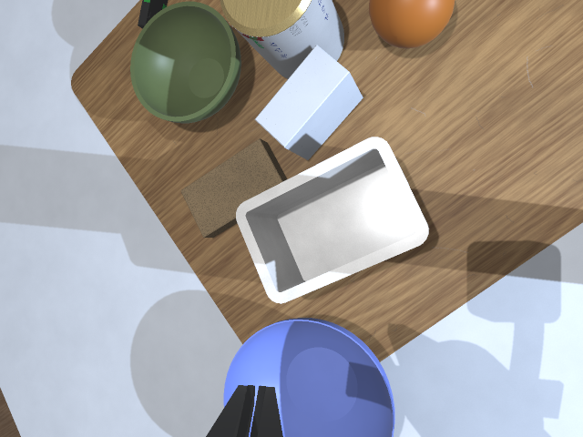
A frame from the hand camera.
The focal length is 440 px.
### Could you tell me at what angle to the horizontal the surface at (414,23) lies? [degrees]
51

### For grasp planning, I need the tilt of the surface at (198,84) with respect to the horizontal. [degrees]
0

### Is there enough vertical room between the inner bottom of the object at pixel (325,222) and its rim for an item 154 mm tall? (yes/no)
no

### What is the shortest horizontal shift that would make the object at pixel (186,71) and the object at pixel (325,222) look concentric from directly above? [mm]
205

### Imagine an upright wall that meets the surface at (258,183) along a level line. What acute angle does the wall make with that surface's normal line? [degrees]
0

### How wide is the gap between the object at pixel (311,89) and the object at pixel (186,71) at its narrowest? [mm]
48

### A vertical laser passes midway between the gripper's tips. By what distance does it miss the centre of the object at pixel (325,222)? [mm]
58

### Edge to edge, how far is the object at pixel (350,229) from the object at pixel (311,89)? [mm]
27

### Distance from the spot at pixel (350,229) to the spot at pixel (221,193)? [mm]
125

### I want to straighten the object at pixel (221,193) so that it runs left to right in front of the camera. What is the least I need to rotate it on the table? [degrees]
29

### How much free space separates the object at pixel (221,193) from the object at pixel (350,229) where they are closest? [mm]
7

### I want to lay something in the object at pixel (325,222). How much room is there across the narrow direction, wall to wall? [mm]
67

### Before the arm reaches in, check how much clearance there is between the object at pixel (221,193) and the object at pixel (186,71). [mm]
41

